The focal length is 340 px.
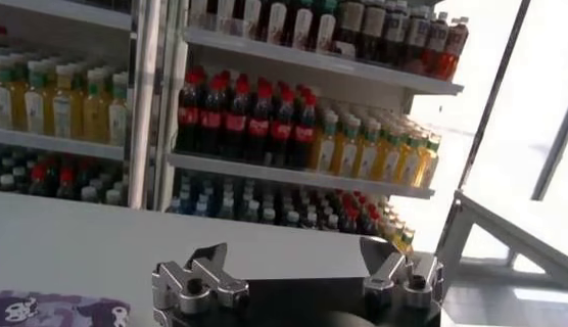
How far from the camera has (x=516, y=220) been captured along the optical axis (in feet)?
2.661

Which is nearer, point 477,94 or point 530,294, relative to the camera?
point 477,94

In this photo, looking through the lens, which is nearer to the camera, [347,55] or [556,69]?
[347,55]

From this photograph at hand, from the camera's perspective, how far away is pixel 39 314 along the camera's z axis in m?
0.274

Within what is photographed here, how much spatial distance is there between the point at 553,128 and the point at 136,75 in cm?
203.2

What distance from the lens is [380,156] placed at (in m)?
1.097

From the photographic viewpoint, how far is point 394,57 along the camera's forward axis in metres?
1.062

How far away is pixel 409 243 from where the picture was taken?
1.174 meters

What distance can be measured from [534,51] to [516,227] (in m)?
1.319

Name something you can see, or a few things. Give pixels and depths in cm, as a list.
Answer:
- T-shirt (38, 324): 26.5 cm

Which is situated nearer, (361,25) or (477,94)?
(361,25)

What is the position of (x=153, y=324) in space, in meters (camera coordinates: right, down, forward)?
(-0.118, 0.146, 0.302)

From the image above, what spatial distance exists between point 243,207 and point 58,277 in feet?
2.524

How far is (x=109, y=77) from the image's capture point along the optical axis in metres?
0.982

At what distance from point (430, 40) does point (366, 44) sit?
0.205 metres

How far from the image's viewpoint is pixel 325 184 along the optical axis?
1072mm

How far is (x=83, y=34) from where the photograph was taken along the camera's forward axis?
120.9 cm

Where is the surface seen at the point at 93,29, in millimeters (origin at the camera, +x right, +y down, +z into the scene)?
(-672, -472, 1208)
